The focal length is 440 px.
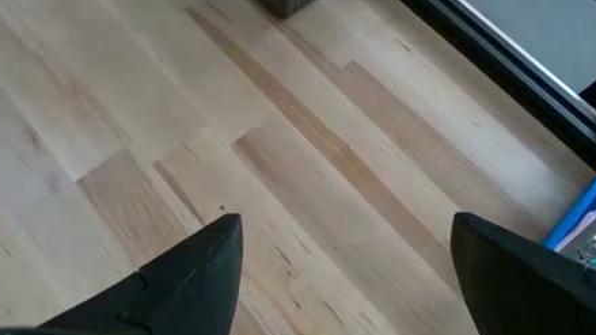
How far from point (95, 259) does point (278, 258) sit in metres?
0.11

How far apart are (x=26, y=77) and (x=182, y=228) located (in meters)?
0.16

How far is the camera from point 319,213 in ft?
0.94

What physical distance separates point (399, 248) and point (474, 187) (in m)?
0.07

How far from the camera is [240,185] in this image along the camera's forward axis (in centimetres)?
29.0

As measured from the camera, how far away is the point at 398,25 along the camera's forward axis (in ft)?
1.12

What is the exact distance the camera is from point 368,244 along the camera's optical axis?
0.919ft

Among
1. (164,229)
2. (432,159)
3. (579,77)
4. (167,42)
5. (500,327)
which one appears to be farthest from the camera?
(579,77)

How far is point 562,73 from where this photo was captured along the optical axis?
137.6 cm

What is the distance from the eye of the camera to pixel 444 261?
0.914 feet

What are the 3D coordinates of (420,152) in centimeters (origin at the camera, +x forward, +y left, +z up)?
(30.5, -8.6, 1.1)

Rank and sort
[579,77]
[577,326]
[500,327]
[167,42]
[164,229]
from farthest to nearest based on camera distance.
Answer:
[579,77] > [167,42] > [164,229] > [500,327] > [577,326]

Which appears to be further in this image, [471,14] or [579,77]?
[579,77]

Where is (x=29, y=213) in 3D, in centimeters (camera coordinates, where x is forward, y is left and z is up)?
(27.6, 16.6, -2.8)

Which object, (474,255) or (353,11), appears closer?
(474,255)

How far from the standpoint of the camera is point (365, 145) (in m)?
0.30

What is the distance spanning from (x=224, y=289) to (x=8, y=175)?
0.26m

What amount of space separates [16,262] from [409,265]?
238 mm

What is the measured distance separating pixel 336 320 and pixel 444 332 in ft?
0.22

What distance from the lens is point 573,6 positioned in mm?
1480

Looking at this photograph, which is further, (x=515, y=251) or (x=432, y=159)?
(x=432, y=159)

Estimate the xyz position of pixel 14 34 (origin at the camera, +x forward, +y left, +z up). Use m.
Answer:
(0.320, 0.206, 0.097)

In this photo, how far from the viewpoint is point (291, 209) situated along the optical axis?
0.28 m
